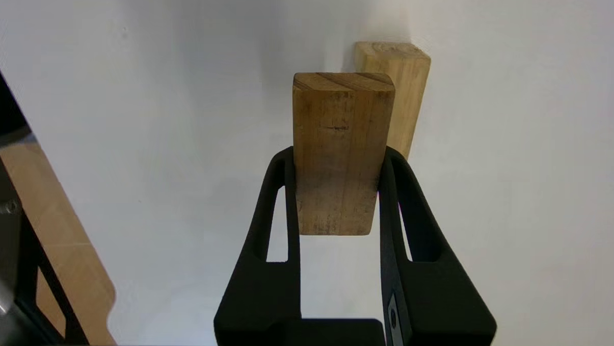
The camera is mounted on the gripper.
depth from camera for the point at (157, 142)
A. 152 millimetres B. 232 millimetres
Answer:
B
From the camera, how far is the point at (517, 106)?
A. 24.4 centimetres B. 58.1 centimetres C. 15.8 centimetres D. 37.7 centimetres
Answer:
A
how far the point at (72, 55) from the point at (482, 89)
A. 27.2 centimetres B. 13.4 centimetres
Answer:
A
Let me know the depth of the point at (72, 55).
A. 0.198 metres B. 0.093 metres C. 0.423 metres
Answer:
A
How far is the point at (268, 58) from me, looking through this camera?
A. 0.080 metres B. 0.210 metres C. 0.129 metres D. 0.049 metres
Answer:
B
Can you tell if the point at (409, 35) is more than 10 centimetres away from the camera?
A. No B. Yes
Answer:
B
